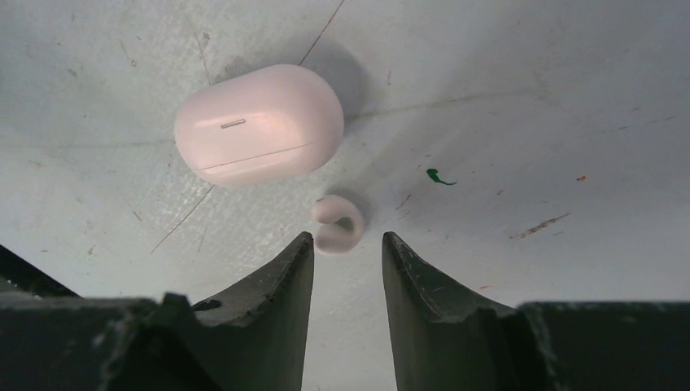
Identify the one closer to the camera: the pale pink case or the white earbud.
the pale pink case

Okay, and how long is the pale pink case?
~64 millimetres

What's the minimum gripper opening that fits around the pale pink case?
~38 millimetres

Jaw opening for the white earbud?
~19 millimetres

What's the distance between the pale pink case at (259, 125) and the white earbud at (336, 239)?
~61 millimetres

